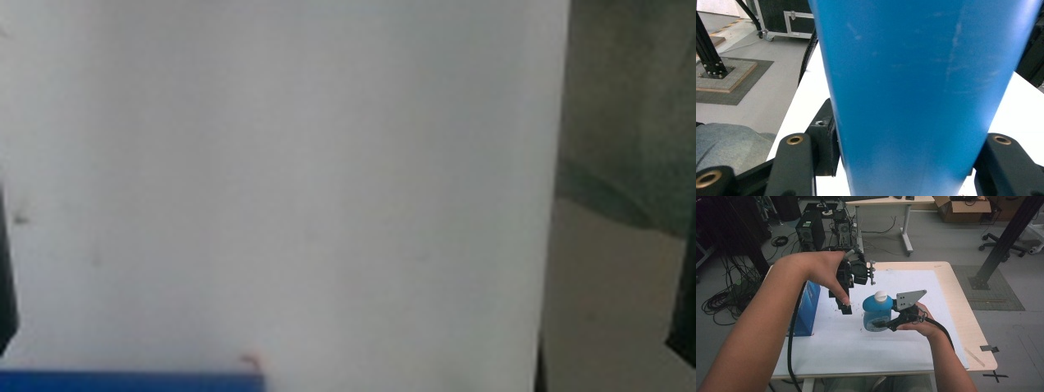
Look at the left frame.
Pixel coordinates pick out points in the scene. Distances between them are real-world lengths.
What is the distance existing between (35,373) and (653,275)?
970 millimetres

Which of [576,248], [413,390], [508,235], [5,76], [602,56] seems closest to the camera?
[5,76]

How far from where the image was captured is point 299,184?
0.349 metres

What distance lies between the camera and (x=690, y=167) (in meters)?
0.463

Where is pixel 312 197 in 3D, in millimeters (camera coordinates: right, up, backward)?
(-18, 0, -352)

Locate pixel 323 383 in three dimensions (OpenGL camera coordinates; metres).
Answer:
(-0.014, -0.096, -0.385)

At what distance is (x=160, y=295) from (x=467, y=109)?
174mm

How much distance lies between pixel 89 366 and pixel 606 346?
0.952 meters

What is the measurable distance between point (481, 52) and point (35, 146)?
0.695ft

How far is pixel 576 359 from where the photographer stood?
45.91 inches

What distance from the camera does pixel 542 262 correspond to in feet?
1.221

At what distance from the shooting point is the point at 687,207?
48.8 cm

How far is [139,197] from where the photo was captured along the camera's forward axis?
1.134ft

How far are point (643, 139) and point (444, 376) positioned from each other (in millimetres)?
191

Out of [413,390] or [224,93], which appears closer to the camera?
[224,93]

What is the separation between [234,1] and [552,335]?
37.35 inches

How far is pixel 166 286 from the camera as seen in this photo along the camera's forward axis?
1.186 ft

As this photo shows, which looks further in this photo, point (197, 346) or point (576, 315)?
point (576, 315)

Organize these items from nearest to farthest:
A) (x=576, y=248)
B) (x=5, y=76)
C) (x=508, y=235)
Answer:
(x=5, y=76) < (x=508, y=235) < (x=576, y=248)

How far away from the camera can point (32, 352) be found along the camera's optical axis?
1.210 ft

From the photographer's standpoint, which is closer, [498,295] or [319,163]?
[319,163]

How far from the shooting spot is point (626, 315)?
114.8 cm

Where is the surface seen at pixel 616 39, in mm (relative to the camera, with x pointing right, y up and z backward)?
(155, 93, -443)
